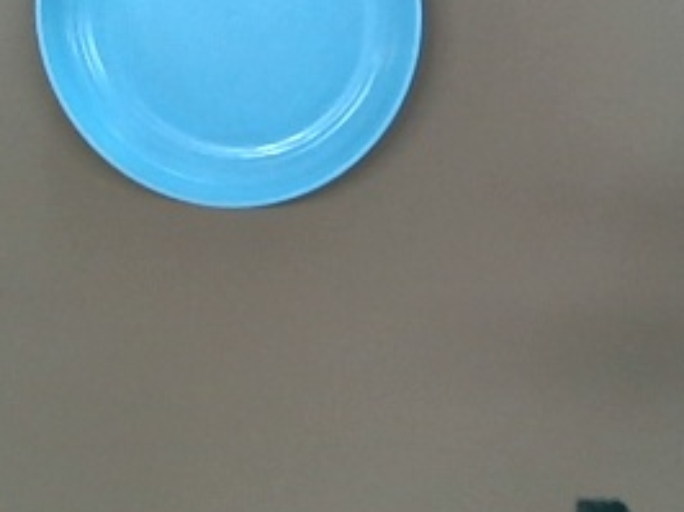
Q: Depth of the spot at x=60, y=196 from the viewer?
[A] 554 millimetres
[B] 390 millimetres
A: [A] 554 millimetres
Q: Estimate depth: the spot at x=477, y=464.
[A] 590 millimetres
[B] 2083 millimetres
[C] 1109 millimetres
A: [A] 590 millimetres
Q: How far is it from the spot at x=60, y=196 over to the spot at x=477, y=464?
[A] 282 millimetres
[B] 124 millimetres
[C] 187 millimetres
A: [A] 282 millimetres
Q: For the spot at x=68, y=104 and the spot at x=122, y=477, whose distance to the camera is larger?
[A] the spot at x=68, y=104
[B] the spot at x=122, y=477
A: [B] the spot at x=122, y=477
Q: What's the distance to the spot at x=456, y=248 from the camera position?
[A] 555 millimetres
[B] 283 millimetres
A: [A] 555 millimetres
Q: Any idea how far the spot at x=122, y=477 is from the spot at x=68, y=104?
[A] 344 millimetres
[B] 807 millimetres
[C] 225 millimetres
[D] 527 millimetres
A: [C] 225 millimetres
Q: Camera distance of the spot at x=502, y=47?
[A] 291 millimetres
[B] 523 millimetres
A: [B] 523 millimetres
